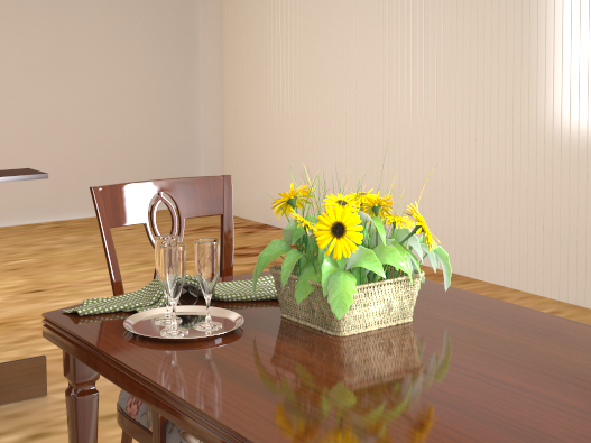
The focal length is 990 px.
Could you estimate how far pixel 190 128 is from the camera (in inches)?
304

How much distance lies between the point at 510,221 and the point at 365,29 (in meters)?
1.54

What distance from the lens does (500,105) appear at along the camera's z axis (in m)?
5.07

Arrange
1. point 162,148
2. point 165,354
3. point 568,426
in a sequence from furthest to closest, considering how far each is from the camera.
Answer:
point 162,148 > point 165,354 > point 568,426

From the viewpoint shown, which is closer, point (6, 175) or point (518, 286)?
point (6, 175)

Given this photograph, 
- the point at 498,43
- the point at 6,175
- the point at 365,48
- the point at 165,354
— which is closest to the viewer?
the point at 165,354

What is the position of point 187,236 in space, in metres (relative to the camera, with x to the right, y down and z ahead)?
(-0.71, 0.09, 6.57)

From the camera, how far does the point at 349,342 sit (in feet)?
5.27

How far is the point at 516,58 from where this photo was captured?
195 inches

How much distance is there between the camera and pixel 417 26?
5.51 m

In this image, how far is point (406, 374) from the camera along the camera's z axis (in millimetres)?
1457

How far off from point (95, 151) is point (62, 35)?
90 cm

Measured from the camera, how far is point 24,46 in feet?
22.5

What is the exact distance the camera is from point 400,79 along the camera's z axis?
5.67m

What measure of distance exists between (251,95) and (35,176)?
12.3ft

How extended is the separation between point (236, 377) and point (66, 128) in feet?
19.6

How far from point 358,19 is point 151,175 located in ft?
7.84

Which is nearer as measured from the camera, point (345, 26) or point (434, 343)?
point (434, 343)

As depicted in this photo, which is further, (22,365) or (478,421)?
(22,365)

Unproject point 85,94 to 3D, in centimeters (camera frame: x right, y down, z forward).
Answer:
(-154, -93, 718)

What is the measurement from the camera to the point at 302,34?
641cm

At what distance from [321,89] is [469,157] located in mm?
1358

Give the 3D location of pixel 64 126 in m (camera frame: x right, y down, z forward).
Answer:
(-1.68, -0.69, 7.12)
